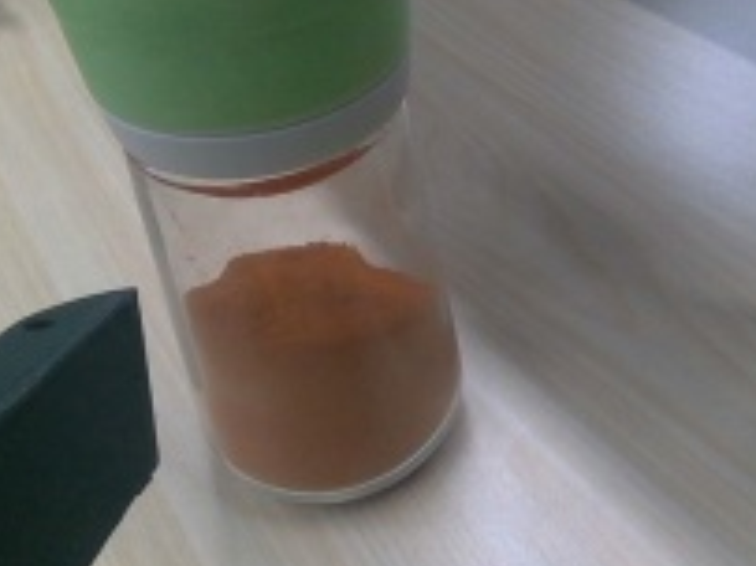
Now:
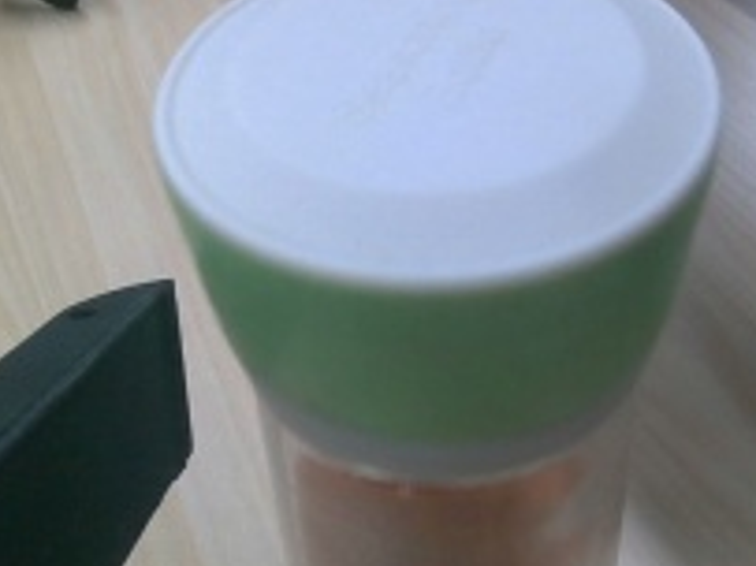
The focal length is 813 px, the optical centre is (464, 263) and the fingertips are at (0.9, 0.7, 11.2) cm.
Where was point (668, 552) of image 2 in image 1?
[513, 366]
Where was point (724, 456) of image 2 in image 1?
[561, 296]
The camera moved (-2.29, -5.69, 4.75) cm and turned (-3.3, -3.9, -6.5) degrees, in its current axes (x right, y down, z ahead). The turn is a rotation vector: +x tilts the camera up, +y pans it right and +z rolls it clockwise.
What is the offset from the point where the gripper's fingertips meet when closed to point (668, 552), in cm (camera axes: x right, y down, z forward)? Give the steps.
Same point in image 1: (513, 366)
Lens distortion: small
With the camera's turn undone = (513, 366) rotated by (3.3, 3.9, 6.5) degrees = (559, 327)
Parallax in y = 327 - 552 = -225 px
Pixels from centre = 327 - 263 = 64 px
Depth = (focal length * move down - pixels from centre * move ahead) / parallax = (813 * (-5.69) - 64 * 4.75) / (-225) = (-4625.97 - 304) / (-225) = -4929.97 / (-225) = 21.9 cm
Right of the camera = (x - centre x) * depth / focal length = (668 - 464) * 21.9 / 813 = 5.5 cm
Down from the camera = (y - centre y) * depth / focal length = (552 - 263) * 21.9 / 813 = 7.8 cm
From the fingertips = (right, down, depth) - fingertips = (5.5, 7.8, 21.9) - (0.9, 0.7, 11.2) = (4.6, 7.1, 10.7) cm
Is that point where the fingertips would close? no
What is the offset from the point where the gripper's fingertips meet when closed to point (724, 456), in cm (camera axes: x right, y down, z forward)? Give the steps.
Same point in image 1: (561, 296)
Lens distortion: small
With the camera's turn undone = (561, 296) rotated by (3.3, 3.9, 6.5) degrees = (616, 263)
Parallax in y = 263 - 456 = -193 px
Pixels from centre = 263 - 263 = 0 px
Depth = (focal length * move down - pixels from centre * move ahead) / parallax = (813 * (-5.69) - 0 * 4.75) / (-193) = (-4625.97 - 0) / (-193) = -4625.97 / (-193) = 24.0 cm
Right of the camera = (x - centre x) * depth / focal length = (724 - 464) * 24.0 / 813 = 7.7 cm
Down from the camera = (y - centre y) * depth / focal length = (456 - 263) * 24.0 / 813 = 5.7 cm
From the fingertips = (right, down, depth) - fingertips = (7.7, 5.7, 24.0) - (0.9, 0.7, 11.2) = (6.8, 5.0, 12.8) cm
Is that point where the fingertips would close? no
